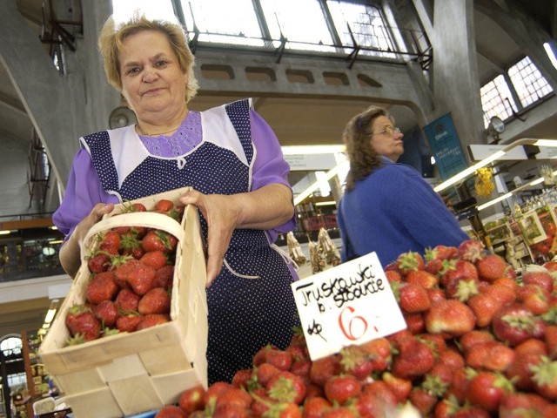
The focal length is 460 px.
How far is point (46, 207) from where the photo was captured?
664 inches

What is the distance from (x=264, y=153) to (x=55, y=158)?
5.92 m

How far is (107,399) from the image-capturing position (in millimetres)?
851

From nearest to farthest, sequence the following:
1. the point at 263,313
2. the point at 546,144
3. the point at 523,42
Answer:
1. the point at 263,313
2. the point at 546,144
3. the point at 523,42

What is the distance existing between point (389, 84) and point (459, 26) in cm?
189

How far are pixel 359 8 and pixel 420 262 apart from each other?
12733 millimetres

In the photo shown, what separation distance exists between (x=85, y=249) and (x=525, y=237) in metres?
5.73

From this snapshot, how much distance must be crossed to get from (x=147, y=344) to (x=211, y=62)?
873 cm

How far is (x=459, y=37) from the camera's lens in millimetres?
10070

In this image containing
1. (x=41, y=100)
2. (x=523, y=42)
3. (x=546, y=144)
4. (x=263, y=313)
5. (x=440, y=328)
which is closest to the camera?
(x=440, y=328)

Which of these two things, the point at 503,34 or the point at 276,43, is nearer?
the point at 276,43

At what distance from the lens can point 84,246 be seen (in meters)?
1.07

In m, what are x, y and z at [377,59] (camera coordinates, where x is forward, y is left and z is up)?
(11.06, -2.39, 3.61)

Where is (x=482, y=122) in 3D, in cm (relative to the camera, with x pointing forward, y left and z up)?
(969, -432, 183)

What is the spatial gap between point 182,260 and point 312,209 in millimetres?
15780

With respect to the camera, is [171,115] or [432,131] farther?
[432,131]

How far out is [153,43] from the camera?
55.7 inches

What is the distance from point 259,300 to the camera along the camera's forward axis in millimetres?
1361

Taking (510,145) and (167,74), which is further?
(510,145)

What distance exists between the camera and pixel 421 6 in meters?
10.9

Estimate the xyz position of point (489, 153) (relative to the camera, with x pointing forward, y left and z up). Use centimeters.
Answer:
(833, -384, 101)

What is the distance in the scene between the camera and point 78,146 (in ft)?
21.0

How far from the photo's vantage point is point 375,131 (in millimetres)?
2516
